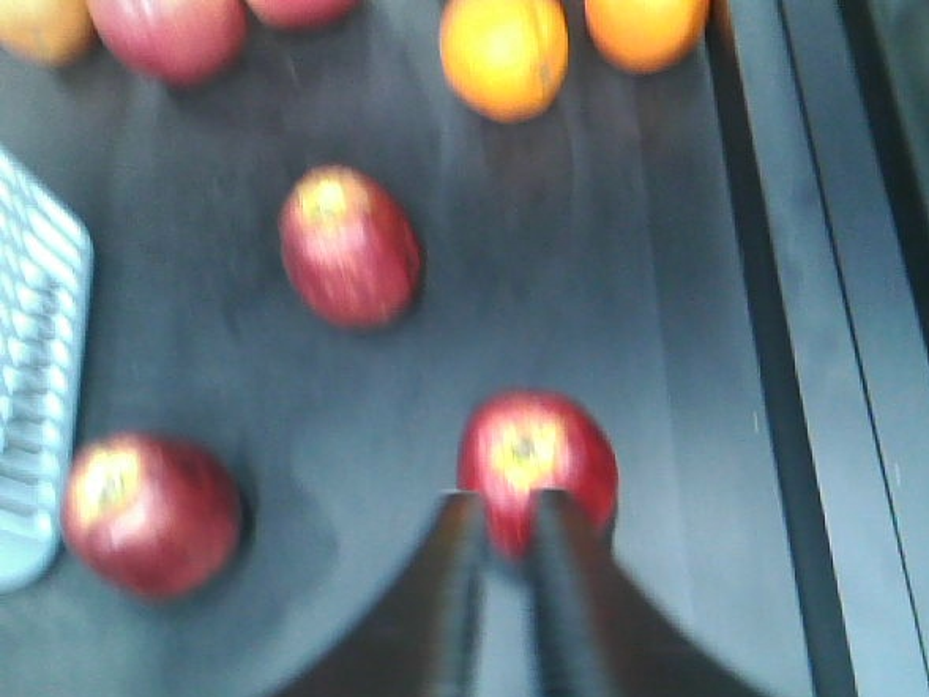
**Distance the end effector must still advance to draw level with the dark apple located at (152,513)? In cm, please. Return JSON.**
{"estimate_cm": 19.9}

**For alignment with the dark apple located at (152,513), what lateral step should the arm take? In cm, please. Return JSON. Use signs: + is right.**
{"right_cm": -15.4}

